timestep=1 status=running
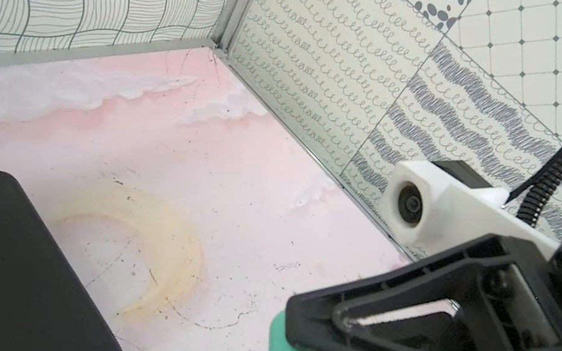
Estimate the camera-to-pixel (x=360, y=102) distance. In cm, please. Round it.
72
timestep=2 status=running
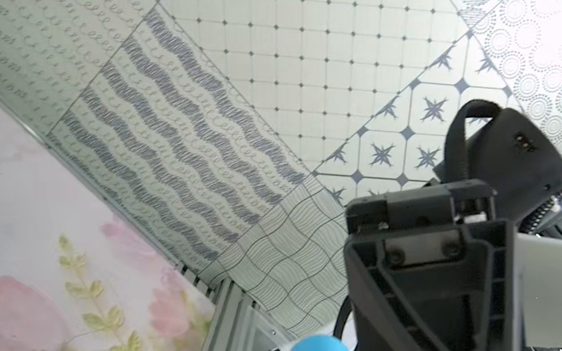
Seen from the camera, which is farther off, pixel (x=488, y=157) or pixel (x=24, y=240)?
pixel (x=24, y=240)
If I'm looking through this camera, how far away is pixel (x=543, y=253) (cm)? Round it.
17
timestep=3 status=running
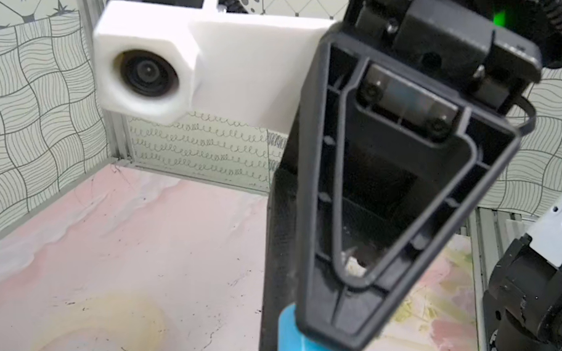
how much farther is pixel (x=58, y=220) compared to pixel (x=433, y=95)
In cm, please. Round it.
60
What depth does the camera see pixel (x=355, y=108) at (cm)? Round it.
12
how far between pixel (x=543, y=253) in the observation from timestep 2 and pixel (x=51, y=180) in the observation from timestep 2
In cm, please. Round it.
65
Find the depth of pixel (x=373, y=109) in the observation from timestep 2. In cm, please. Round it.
69
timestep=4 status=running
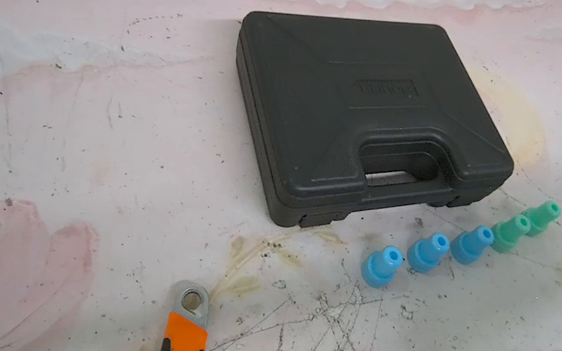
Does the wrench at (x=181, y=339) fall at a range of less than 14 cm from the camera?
No
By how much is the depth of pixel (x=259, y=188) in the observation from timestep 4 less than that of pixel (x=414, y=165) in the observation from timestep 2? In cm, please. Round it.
34
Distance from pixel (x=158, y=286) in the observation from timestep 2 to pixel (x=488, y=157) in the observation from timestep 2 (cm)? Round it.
56
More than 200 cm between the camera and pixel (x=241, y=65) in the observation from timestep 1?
No
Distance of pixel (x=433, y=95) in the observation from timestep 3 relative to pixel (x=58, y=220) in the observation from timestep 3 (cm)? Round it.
73
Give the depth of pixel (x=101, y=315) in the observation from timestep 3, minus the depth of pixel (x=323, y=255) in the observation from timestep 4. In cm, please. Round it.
20
